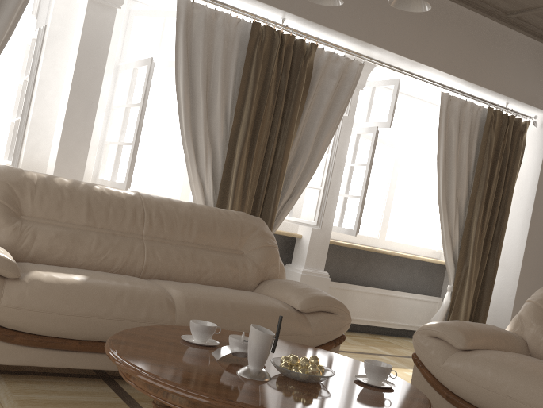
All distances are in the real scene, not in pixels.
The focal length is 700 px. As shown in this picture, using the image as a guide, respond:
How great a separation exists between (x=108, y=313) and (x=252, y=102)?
85.0 inches

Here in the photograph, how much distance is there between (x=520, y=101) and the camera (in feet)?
20.0

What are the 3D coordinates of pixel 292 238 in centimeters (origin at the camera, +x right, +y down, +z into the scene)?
(18, 30, 610)

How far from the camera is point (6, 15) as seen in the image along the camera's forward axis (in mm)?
4098

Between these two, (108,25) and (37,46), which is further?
(108,25)

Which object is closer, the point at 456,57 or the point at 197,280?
the point at 197,280

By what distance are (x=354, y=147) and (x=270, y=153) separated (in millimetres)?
1286

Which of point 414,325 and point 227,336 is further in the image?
point 414,325

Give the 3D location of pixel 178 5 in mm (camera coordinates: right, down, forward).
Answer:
(-607, -1300, 4631)

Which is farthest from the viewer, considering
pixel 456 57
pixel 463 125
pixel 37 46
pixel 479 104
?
pixel 479 104

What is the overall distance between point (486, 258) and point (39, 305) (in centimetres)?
435

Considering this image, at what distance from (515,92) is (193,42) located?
294 centimetres

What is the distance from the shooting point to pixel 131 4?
532 cm

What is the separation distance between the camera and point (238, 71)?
192 inches

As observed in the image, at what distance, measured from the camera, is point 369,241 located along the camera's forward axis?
6664 millimetres

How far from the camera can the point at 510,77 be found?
236 inches

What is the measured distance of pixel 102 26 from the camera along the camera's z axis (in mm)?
4751

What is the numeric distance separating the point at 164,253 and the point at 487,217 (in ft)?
11.3

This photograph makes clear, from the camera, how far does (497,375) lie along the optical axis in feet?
10.5

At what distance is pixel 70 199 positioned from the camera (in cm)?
366

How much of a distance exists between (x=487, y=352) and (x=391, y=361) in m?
1.98

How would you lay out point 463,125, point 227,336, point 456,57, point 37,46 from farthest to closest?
point 463,125
point 456,57
point 37,46
point 227,336

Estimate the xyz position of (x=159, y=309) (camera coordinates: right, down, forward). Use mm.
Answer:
(-517, 490, 3253)
